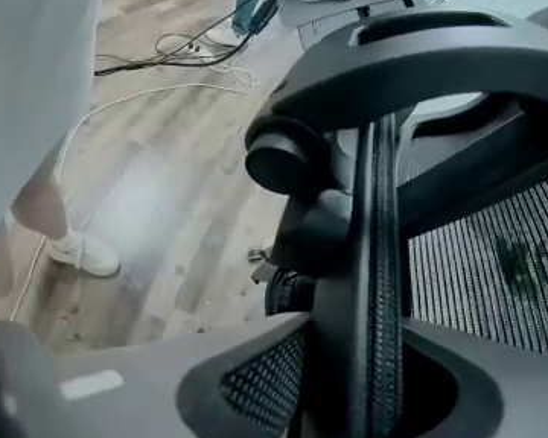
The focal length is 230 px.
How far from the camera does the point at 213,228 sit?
3.490 ft

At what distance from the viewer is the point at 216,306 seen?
3.175 feet

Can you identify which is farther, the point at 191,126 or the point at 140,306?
the point at 191,126

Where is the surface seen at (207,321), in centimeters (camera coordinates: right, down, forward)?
(-28.1, 41.1, 93.1)

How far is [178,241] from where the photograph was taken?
97.8 centimetres

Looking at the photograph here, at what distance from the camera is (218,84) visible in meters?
1.32

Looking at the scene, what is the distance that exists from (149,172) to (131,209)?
0.579 feet

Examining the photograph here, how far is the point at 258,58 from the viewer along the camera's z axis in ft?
5.19

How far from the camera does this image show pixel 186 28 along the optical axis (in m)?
1.32

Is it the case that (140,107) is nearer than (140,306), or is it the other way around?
(140,306)

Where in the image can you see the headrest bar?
(451, 66)

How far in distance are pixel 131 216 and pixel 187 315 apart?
0.44 metres

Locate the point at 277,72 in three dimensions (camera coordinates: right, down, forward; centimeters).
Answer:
(-2.6, -114.5, 165.0)

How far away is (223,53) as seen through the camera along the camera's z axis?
4.630 ft

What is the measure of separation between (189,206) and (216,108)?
23.74 inches

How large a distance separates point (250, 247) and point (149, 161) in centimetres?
59.0

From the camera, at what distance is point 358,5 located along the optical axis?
11.6 cm

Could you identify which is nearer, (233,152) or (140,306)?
(140,306)
